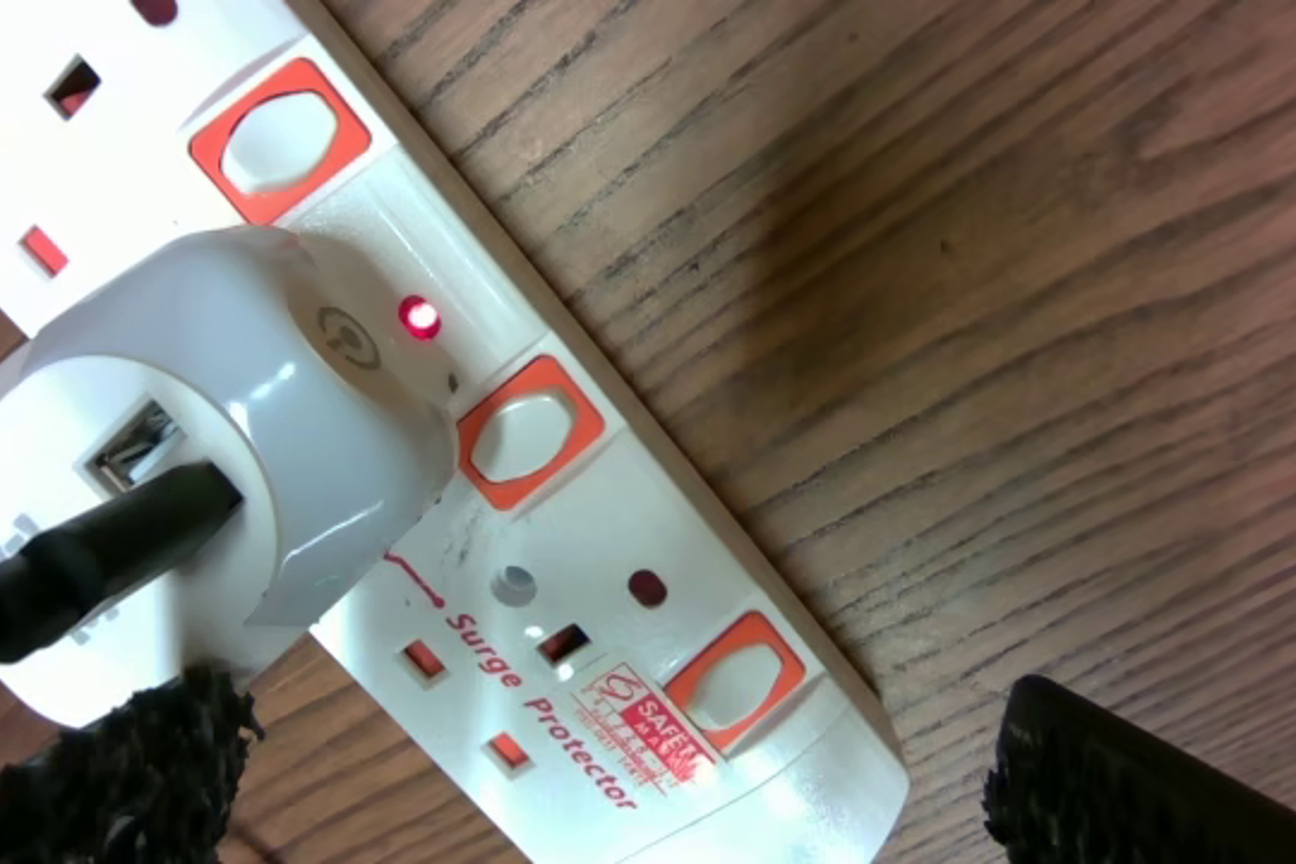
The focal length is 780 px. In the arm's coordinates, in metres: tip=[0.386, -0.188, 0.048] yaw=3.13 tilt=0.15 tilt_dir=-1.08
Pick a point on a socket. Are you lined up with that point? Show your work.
Socket: pixel (589, 577)
Spot straight below the gripper: (640, 590)
Gap right in the picture ≈ -0.009 m
Gap up in the picture ≈ 0.003 m
Picture right, in the arm's axes = (cos(yaw), sin(yaw)) = (cos(3.13), sin(3.13)) = (-1.000, 0.012)
Picture up, in the arm's axes = (-sin(yaw), cos(yaw)) = (-0.012, -1.000)
Move = gap right × picture right + gap up × picture up = -0.009 × (-1.000, 0.012) + 0.003 × (-0.012, -1.000) = (0.009, -0.003) m
Target = tip + move = (0.386, -0.188) + (0.009, -0.003) = (0.395, -0.191) m
Length of the move = √(0.009² + (-0.003)²) = 0.009 m
Lined up (within 0.02 m)? 0.009 < 0.02, so yes
